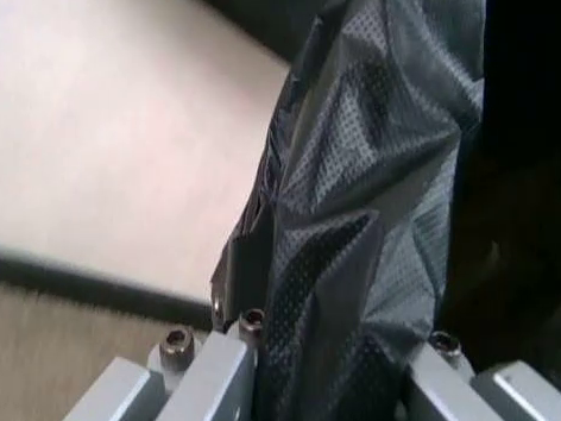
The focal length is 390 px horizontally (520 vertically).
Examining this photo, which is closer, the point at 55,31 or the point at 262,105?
the point at 55,31

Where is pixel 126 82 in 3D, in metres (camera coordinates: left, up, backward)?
(0.178, 0.111, -0.433)

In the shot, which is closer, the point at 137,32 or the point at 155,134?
the point at 137,32

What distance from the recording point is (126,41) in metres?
0.409

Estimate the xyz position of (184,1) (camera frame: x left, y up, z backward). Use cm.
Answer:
(10.2, 16.7, -40.7)

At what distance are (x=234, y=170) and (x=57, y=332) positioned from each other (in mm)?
304

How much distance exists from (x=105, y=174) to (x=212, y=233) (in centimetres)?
17.8

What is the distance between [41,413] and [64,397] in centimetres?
3.2

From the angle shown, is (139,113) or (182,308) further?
(182,308)

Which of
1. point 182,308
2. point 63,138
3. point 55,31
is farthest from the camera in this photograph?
point 182,308

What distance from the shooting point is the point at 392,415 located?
0.081m

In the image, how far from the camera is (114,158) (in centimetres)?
48.1

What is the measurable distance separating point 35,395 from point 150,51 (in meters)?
0.348

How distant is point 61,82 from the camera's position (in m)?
0.410

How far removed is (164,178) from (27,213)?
18.4cm

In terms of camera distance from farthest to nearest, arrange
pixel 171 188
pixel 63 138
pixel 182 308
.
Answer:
1. pixel 182 308
2. pixel 171 188
3. pixel 63 138

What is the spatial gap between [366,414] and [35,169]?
49.9cm

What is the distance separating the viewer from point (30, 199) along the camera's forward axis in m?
0.472

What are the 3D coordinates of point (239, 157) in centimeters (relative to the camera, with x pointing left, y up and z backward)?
(5.8, 5.5, -53.6)

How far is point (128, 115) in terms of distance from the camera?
17.92 inches

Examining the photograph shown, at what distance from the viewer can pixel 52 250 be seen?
526mm

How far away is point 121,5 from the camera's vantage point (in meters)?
0.389

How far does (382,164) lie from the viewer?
83 millimetres
